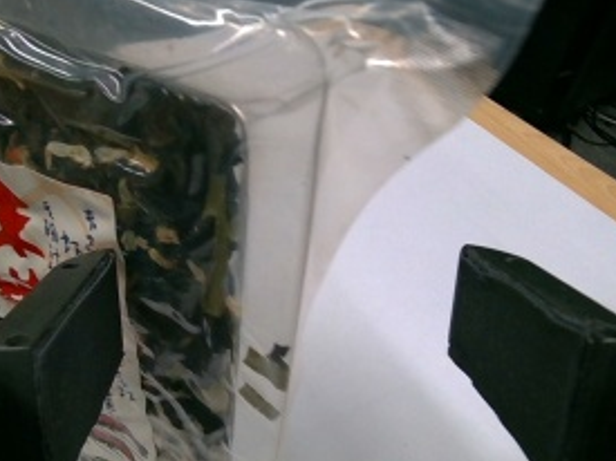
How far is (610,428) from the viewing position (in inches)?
2.89

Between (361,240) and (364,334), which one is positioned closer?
(364,334)

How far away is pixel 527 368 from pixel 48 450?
7.3 centimetres

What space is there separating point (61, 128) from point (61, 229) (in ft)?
0.088

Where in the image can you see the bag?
(52, 144)

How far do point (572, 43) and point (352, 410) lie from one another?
5.000 feet

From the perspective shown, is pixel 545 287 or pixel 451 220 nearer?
pixel 545 287

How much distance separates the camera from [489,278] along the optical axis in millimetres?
89

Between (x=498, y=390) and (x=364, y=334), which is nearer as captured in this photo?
(x=498, y=390)

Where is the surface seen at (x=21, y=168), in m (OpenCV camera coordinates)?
(-0.069, -0.015, 0.110)

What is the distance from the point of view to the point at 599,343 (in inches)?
2.73

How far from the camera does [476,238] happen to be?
14.68 inches

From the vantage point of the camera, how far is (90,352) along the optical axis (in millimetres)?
77

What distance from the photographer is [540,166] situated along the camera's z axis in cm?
46.7

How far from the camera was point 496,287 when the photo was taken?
8.7 centimetres

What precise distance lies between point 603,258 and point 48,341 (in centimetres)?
39.3

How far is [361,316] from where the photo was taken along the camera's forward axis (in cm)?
31.2

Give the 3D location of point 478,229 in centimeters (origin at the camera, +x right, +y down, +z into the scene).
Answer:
(12.4, 0.0, 38.0)
